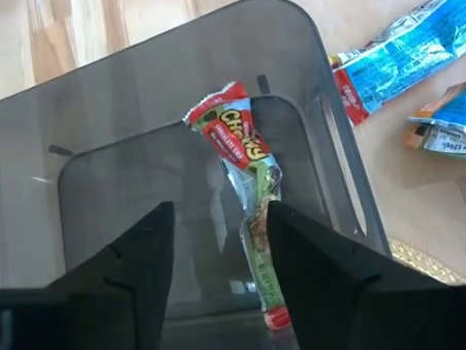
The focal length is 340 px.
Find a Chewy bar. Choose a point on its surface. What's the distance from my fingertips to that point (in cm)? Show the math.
Where the fingertips would meet: at (227, 218), depth ≈ 10.9 cm
Chewy bar: at (432, 34), depth ≈ 16.4 cm
Forward = object depth - fingertip depth = 16.4 - 10.9 = 5.5 cm
Right of the fingertips ≈ 10.6 cm
Down from the fingertips ≈ -8.1 cm
Total distance = √(forward² + right² + down²) = √(5.5² + 10.6² + (-8.1)²) = 14.4 cm
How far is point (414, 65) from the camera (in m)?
0.17
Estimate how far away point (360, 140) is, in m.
0.18
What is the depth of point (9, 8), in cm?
28.8
